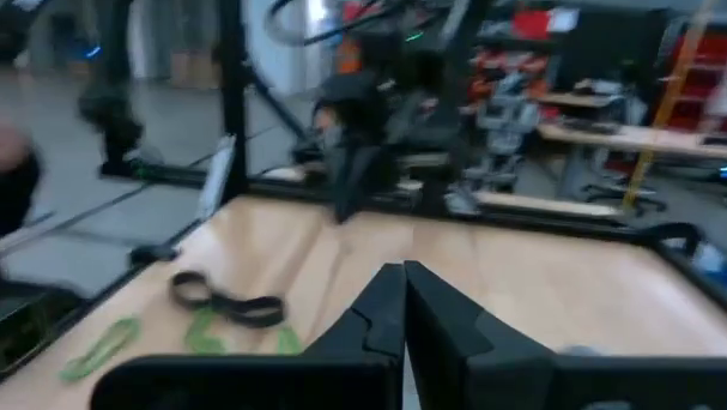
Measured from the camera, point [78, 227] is 7.3 feet away.
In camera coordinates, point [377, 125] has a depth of 1.2 feet.
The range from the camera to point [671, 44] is 10.5 feet.
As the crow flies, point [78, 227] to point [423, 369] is 8.9 feet.
